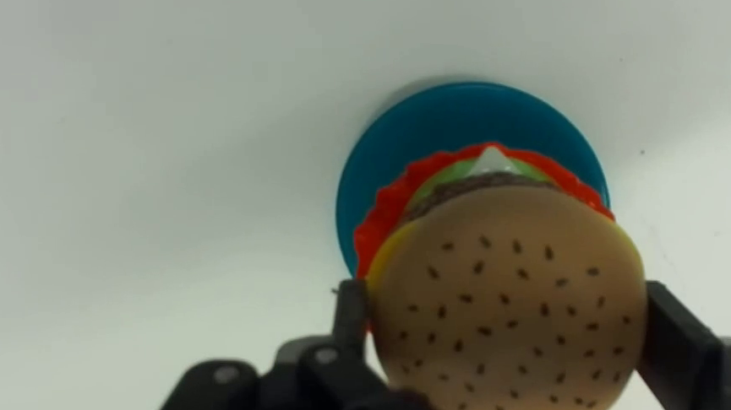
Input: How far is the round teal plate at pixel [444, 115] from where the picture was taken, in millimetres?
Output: ~221 millimetres.
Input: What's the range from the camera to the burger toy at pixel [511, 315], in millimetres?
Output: ~134 millimetres.
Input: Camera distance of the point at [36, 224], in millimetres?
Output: ~273 millimetres.
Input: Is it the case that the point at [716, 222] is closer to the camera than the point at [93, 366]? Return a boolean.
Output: True
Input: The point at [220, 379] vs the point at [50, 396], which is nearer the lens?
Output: The point at [220, 379].
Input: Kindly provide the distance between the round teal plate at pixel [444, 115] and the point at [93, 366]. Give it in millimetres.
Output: ~193 millimetres.
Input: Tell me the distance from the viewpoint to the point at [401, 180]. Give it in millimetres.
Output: ~180 millimetres.
